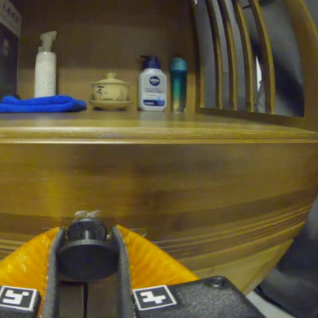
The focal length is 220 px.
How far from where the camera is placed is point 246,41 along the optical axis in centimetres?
34.4

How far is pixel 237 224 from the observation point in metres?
0.196

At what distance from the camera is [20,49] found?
1.427ft

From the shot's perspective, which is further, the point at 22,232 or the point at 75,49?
the point at 75,49

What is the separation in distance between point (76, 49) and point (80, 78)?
0.108 meters

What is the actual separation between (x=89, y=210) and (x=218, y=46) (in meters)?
0.525

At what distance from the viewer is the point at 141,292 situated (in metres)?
0.073

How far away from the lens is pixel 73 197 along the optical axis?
5.51 inches

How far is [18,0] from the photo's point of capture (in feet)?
1.186

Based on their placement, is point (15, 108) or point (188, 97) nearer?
point (15, 108)

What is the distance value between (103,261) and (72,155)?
7.8 centimetres

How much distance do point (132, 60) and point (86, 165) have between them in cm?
56.2

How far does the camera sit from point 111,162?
141 millimetres

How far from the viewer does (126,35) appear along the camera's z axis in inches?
21.92

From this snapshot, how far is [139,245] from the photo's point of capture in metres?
0.125

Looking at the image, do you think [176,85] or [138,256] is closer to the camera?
[138,256]

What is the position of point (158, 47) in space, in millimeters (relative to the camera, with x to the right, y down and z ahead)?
(20, -385, 600)

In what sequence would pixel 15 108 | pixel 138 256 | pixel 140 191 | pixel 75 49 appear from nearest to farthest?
pixel 138 256, pixel 140 191, pixel 15 108, pixel 75 49

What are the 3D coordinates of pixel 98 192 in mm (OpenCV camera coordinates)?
(-40, 27, 144)

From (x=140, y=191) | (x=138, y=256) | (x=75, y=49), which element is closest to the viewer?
(x=138, y=256)

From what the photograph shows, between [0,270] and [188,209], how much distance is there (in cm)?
13.8

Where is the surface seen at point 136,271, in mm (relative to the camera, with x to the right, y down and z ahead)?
(-7, 65, 98)
